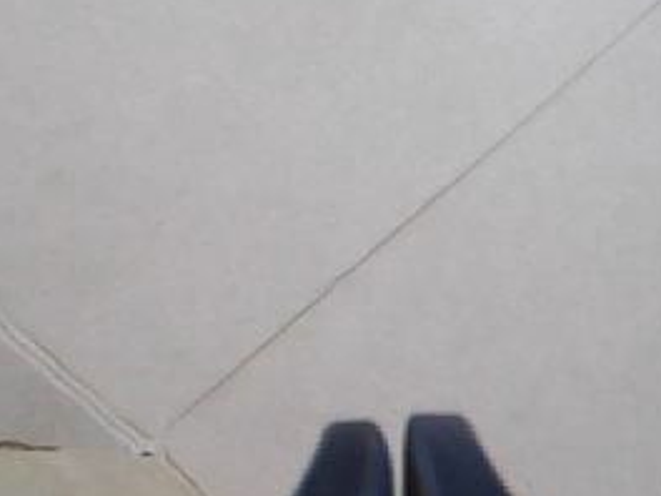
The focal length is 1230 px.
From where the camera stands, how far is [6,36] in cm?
37.9

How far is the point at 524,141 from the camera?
13.98 inches

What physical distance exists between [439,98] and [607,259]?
0.072 metres

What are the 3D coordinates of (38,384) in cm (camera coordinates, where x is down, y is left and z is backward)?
(3.3, 7.1, -30.7)

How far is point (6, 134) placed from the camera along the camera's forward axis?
14.00 inches

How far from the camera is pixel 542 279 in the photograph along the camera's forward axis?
0.326 m

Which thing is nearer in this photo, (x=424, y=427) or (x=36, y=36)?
(x=424, y=427)

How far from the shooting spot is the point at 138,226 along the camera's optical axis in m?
0.336

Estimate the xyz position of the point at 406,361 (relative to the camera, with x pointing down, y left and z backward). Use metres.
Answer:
(0.029, -0.019, -0.311)

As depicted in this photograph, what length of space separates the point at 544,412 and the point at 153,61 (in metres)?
0.159

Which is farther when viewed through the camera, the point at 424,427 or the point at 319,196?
the point at 319,196

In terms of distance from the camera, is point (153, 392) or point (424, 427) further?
point (153, 392)

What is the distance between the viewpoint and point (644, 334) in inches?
12.46

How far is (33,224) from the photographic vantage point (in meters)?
0.336

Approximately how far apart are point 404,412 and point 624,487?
0.055 metres

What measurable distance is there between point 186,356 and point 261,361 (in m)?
0.019

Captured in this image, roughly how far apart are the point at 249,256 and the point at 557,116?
102mm

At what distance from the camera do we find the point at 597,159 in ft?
1.154

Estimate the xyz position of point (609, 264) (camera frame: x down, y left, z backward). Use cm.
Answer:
(0.4, -7.5, -32.9)

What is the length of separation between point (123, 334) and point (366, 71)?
11.3cm

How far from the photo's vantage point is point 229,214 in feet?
1.112
